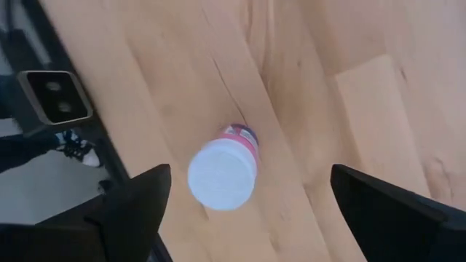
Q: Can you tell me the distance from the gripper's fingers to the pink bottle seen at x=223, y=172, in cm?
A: 2.4cm, roughly.
